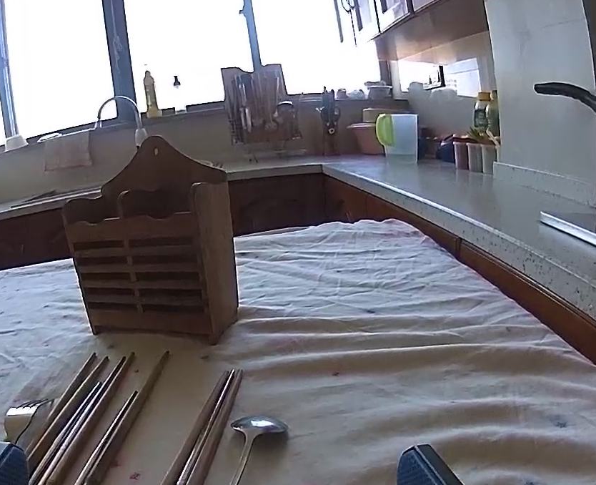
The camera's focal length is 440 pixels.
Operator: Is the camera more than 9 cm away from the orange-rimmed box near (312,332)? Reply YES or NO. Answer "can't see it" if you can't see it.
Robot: can't see it
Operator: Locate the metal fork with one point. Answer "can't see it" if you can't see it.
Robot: (26,418)
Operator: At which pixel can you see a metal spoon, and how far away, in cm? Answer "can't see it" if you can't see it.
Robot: (239,471), 21.3 cm
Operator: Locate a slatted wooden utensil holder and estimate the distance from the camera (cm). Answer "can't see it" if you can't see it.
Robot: (156,263), 36.5 cm
